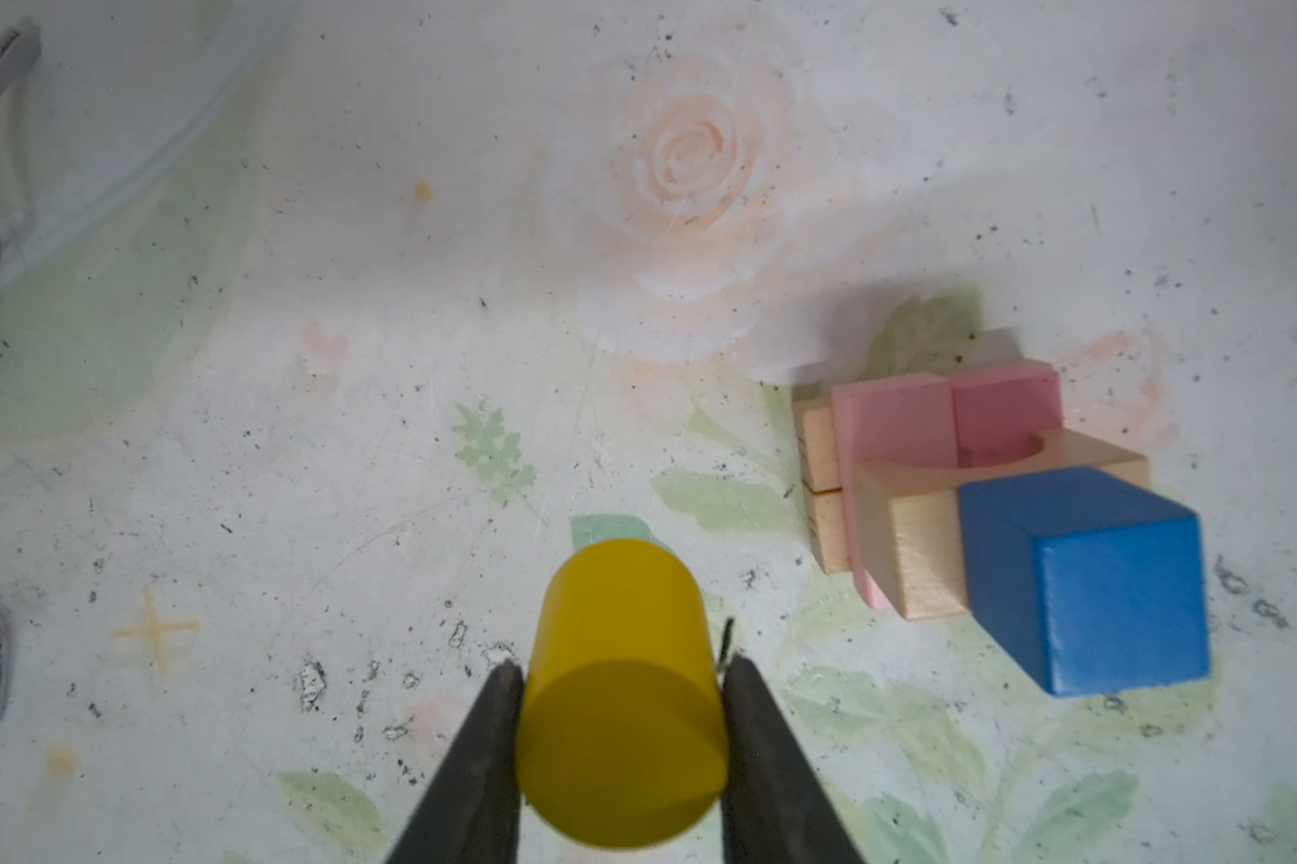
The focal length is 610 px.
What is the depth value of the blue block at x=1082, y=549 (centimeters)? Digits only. 11.2
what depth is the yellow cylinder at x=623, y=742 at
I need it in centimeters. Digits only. 8.1
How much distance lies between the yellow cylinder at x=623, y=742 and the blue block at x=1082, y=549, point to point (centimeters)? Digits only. 9.1
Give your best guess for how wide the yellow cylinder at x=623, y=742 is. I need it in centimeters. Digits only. 2.6
